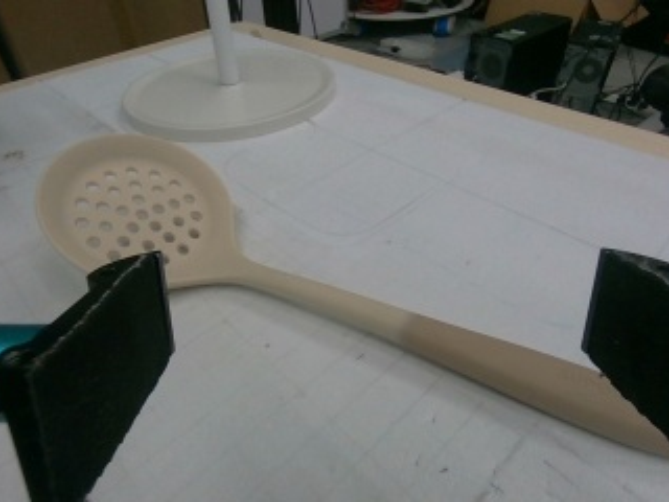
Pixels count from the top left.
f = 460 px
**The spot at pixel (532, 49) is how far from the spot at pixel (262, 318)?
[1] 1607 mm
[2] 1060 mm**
1

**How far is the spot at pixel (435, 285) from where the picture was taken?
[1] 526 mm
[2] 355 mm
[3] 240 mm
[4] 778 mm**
3

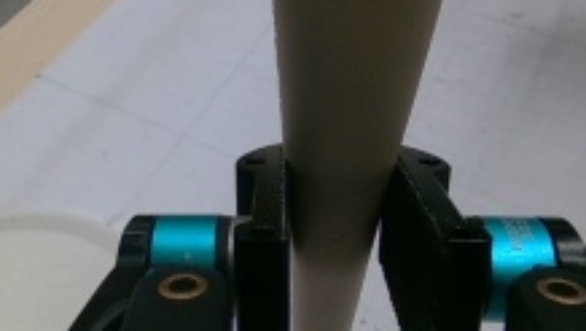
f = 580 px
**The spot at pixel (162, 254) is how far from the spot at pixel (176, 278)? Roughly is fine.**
11 mm

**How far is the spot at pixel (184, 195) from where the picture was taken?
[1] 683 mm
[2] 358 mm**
2

